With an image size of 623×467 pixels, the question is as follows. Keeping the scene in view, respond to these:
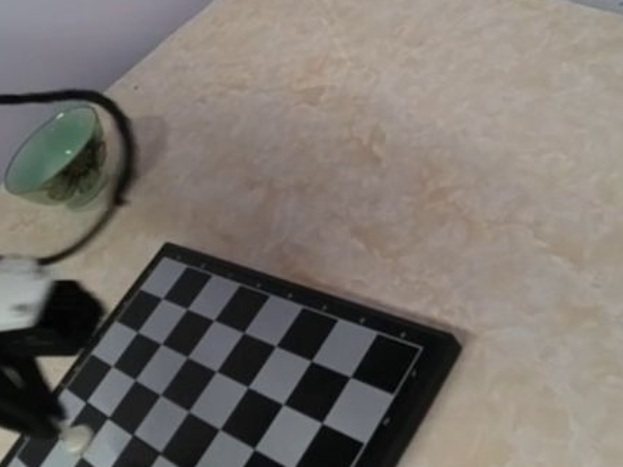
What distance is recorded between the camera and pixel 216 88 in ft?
2.507

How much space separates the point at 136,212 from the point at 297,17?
0.284 m

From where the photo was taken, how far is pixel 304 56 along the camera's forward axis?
72.2 cm

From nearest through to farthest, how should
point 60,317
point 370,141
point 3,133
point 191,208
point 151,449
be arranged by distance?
1. point 60,317
2. point 151,449
3. point 370,141
4. point 191,208
5. point 3,133

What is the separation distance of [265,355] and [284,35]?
1.391 ft

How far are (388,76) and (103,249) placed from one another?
0.996ft

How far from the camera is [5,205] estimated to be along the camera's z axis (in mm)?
831

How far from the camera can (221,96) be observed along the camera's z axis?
0.748 metres

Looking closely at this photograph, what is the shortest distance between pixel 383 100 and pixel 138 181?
26.2 cm

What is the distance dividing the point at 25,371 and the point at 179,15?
671mm

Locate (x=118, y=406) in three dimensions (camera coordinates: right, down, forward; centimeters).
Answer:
(-13.5, 12.0, 49.7)

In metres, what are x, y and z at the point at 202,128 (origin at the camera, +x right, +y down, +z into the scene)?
(-0.109, -0.105, 0.723)

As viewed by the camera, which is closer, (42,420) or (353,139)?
(42,420)

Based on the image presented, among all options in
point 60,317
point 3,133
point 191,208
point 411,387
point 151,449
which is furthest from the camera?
point 3,133

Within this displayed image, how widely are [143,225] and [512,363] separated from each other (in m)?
0.380

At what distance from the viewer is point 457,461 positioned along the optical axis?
375mm

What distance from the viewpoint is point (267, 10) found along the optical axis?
32.82 inches

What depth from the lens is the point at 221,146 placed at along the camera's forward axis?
0.685 metres

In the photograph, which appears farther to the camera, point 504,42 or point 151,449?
point 504,42

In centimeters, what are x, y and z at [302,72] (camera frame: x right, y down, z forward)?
(-0.9, -15.7, 70.3)

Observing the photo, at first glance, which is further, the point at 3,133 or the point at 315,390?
the point at 3,133

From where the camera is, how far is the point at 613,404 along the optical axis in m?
0.353

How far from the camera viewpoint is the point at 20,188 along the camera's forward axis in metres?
0.710
